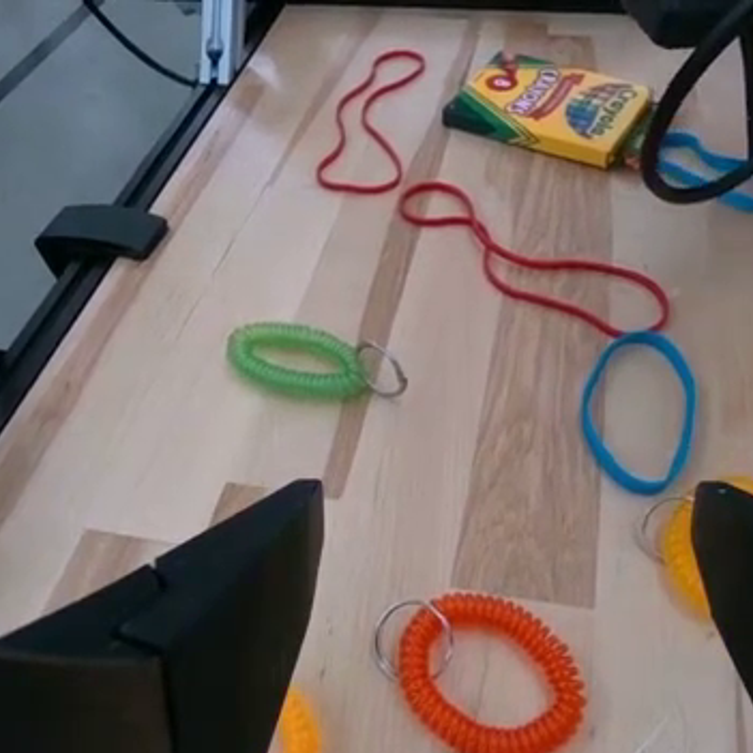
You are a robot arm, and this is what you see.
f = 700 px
1. Which is it for the yellow-and-green crayon box at (563, 110) to reach the orange coil at (539, 732): farther from the camera, or closer to it?
A: closer
B: farther
A
2. Compared with the green coil at (340, 385), is the yellow-and-green crayon box at (563, 110) further right or left in the photo?
A: left
B: right
B
3. To bring the orange coil at (539, 732) to the yellow coil at (301, 739), is the motion to the right or to the left in the image?
A: left
B: right
A
4. With the yellow coil at (301, 739) as the destination, does the yellow-and-green crayon box at (563, 110) travel closer to the camera or farther from the camera?
A: farther
B: closer
B
